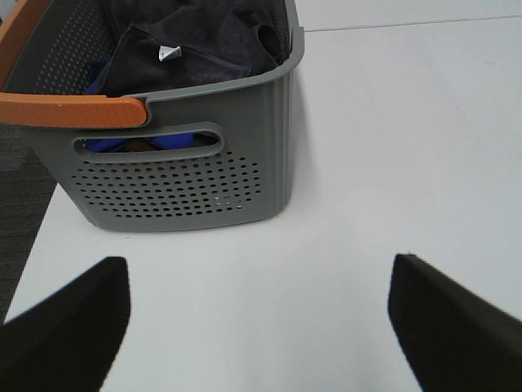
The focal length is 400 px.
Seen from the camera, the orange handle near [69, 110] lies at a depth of twenty-nine centimetres.
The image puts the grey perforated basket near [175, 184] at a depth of thirty-seven centimetres.
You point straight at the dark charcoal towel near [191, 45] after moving eight centimetres to the left and five centimetres up.
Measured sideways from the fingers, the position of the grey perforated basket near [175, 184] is seven centimetres to the left.
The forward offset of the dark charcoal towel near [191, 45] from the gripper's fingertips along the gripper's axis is forty-one centimetres.
